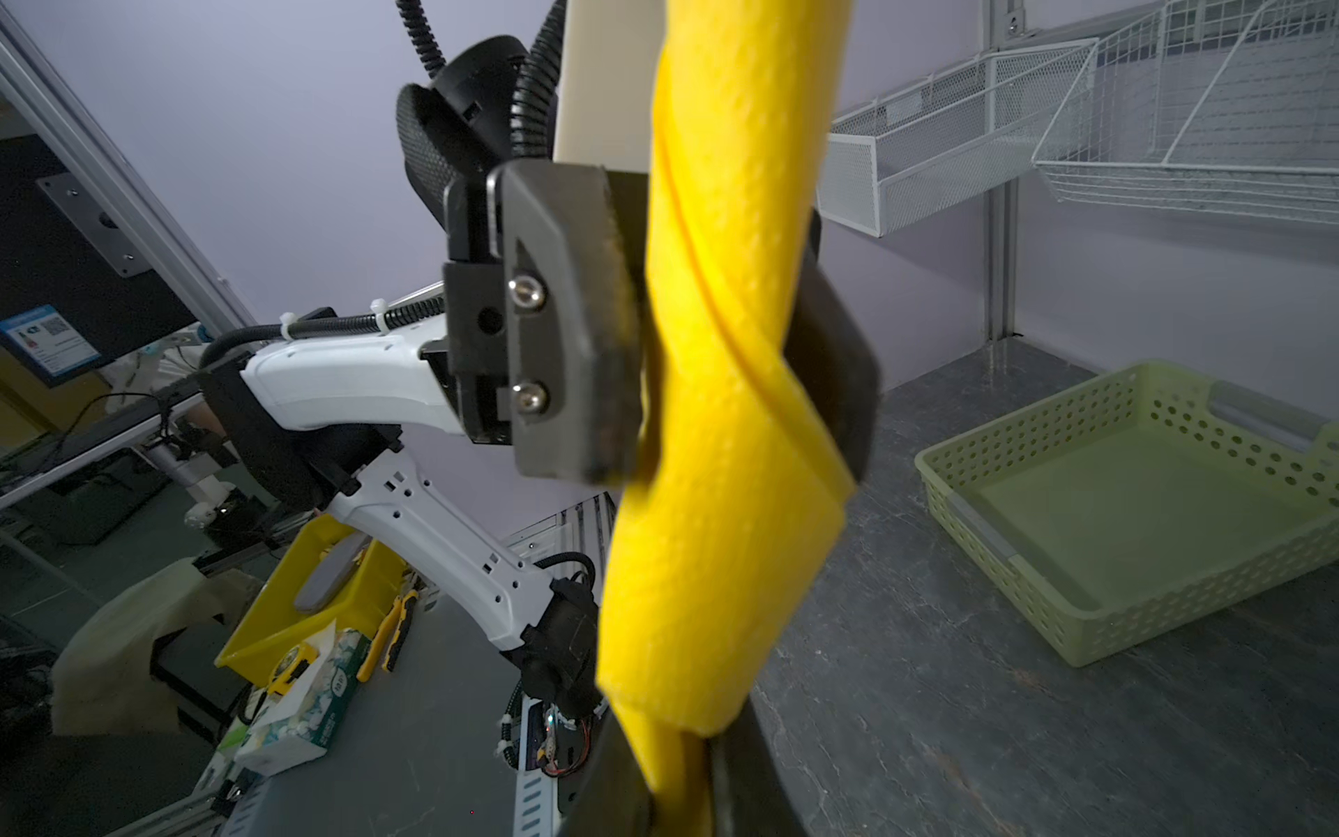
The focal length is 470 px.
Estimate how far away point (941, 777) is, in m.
0.370
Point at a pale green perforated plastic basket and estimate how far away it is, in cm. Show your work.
Pixel: (1146, 498)
Endpoints: (1097, 377), (1197, 617)
Apparent size = √((1197 - 1097)² + (617 - 377)²) = 260 px
Physical size ≈ 24.2 cm
Depth = focal length × physical size / apparent size = 470 × 24.2 / 260 = 43.7 cm
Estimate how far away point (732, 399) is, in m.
0.054
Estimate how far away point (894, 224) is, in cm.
53.3
